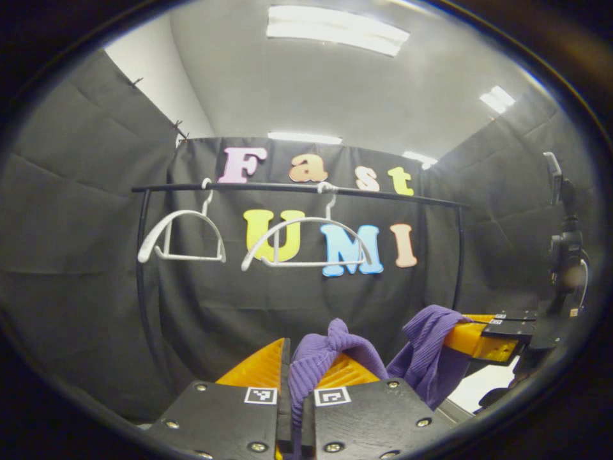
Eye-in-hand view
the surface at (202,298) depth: 34.0 in
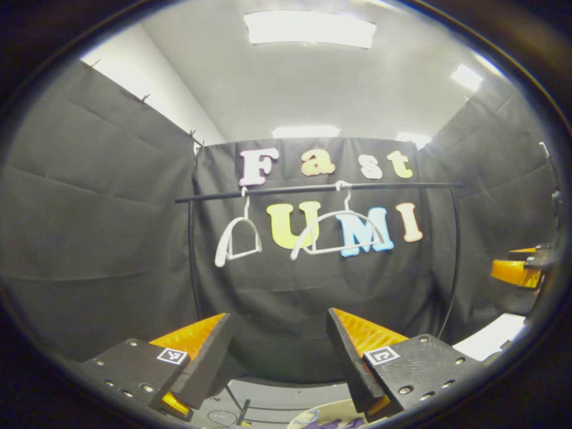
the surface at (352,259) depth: 40.4 in
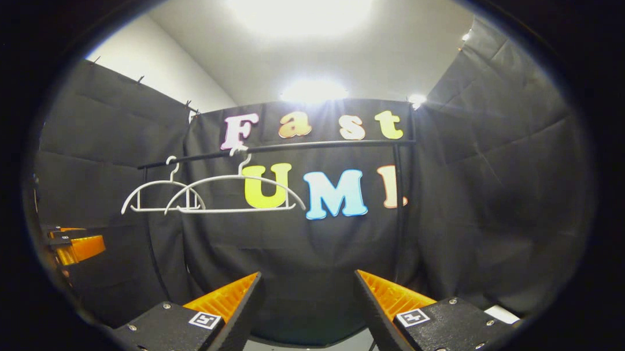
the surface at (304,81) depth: 94.1 in
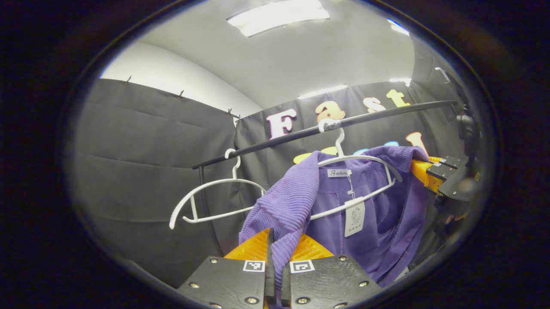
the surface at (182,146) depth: 30.8 in
